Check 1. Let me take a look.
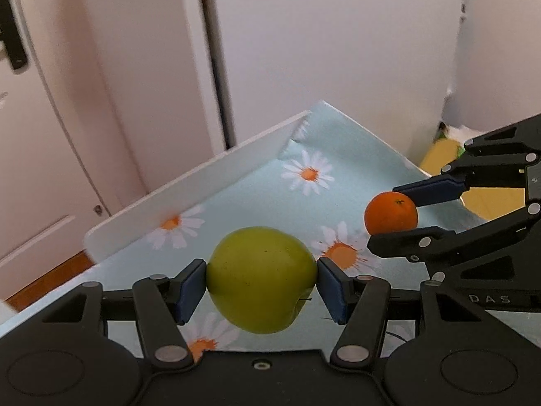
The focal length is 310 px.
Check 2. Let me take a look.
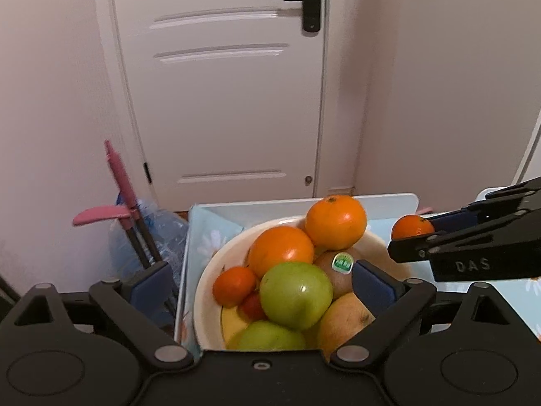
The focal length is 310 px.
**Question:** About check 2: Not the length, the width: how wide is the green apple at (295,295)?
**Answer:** My estimate is 53mm.

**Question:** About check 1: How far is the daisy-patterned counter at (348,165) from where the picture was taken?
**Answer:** 304mm, roughly.

